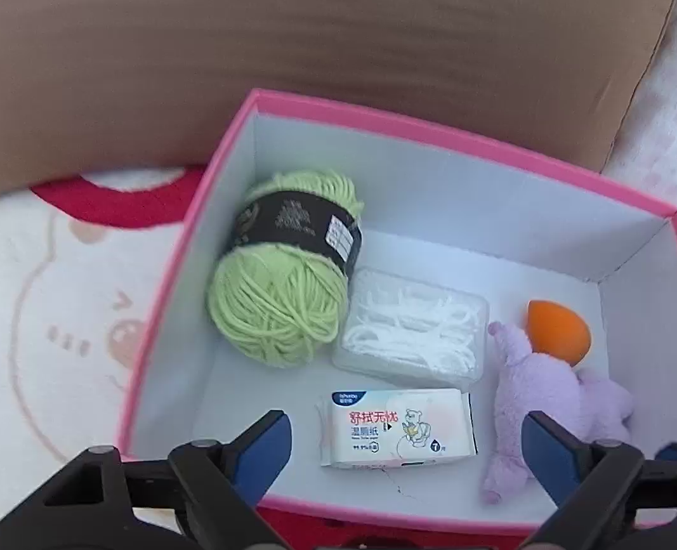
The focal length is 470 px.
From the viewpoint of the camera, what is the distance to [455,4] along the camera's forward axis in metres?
0.252

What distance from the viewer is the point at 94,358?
0.275 metres

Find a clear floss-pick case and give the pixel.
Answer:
[414,333]

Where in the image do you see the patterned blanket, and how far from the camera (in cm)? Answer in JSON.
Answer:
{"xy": [17, 323], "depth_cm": 27.7}

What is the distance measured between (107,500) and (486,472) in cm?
24.4

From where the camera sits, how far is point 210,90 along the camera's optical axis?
11.43 inches

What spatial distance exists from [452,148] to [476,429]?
170 mm

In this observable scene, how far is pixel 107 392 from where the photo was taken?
0.868 ft

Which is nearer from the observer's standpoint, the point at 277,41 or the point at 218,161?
the point at 218,161

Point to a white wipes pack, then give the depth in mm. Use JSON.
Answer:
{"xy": [398, 428], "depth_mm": 252}

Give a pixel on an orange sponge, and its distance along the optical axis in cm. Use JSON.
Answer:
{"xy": [556, 333], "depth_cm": 28.4}

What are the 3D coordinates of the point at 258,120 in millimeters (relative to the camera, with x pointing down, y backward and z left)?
(-90, -265, 48)

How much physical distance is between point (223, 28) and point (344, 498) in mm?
292

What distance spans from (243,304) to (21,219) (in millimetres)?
235

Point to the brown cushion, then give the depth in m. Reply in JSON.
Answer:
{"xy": [302, 38], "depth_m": 0.270}

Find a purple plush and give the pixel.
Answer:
(537,406)

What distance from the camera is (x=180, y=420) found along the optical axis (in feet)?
0.744

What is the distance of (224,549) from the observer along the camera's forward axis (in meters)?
0.060

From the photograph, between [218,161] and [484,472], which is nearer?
[218,161]

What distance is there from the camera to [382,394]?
261 mm

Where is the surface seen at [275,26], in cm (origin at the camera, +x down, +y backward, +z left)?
(-15.4, -26.5, 4.3)

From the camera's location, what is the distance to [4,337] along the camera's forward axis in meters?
0.271

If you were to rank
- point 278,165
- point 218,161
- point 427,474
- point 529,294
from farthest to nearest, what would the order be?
1. point 529,294
2. point 278,165
3. point 427,474
4. point 218,161
